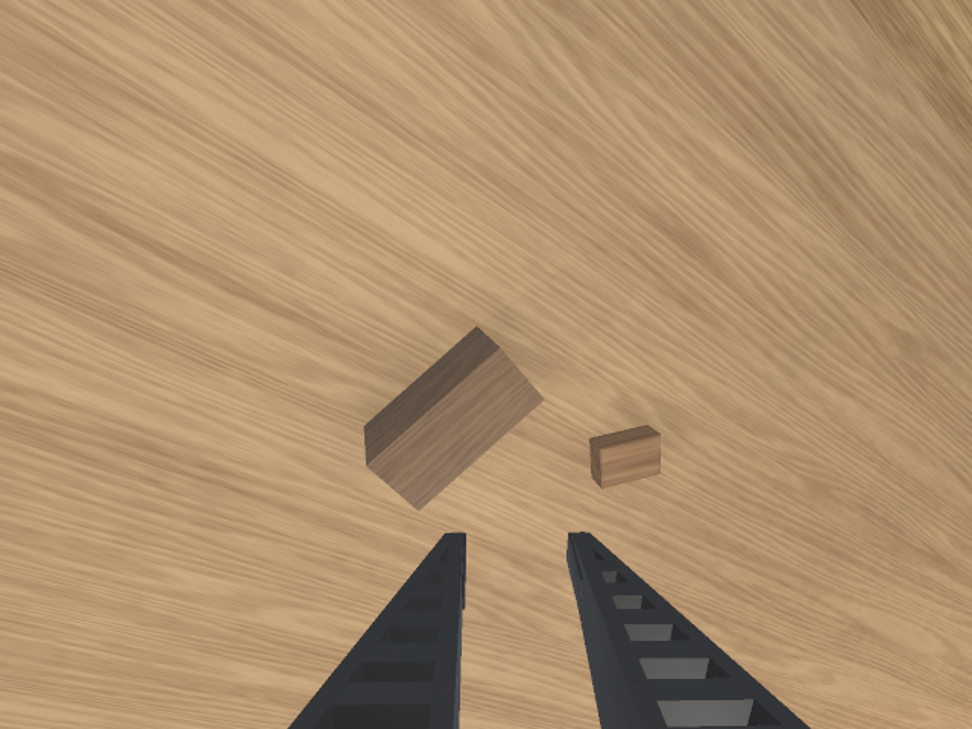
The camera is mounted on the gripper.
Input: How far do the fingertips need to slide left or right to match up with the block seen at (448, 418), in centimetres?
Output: 2.2 cm left
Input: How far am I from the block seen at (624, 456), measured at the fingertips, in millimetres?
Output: 169 mm
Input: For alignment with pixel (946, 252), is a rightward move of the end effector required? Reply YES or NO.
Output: YES
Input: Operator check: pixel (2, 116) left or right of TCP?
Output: Left
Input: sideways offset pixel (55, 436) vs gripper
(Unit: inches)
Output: 7.7 in left
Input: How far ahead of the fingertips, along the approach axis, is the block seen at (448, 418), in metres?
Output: 0.092 m
